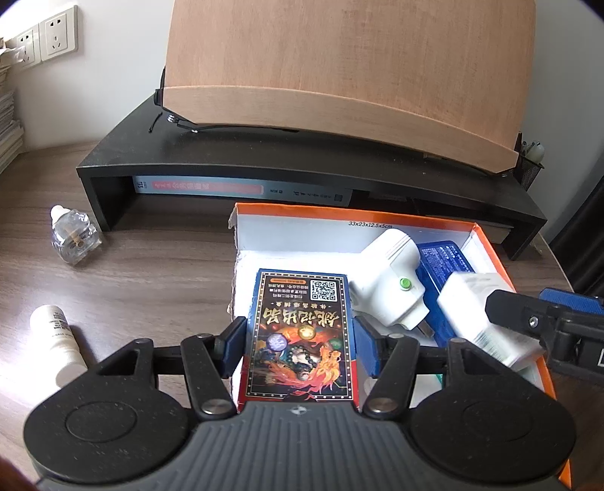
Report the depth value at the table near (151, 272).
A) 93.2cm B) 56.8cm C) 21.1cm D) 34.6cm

C) 21.1cm

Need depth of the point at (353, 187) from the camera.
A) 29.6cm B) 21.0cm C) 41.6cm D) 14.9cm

B) 21.0cm

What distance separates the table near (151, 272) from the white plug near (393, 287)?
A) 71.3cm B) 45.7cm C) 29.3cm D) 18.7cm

D) 18.7cm

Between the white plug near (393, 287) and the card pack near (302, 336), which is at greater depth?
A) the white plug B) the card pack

A) the white plug

